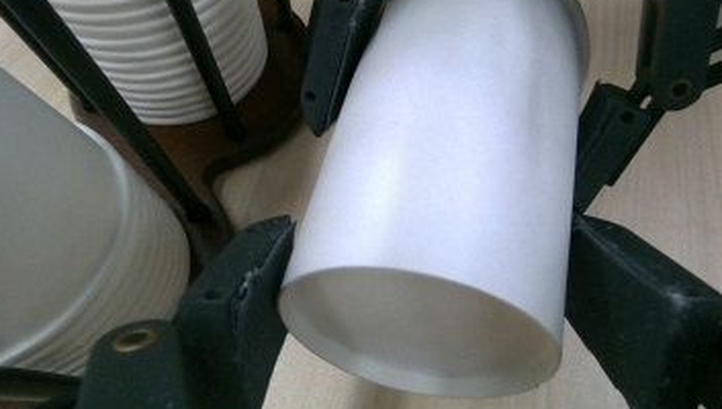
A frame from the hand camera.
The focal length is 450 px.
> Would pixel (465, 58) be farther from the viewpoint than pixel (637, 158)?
no
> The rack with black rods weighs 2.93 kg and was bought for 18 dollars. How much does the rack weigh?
2.93 kg
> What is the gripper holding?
A plain white cup
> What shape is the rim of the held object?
The rim is round.
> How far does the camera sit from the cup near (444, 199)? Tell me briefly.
Approximately 0.069 metres.
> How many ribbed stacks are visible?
Two stacks
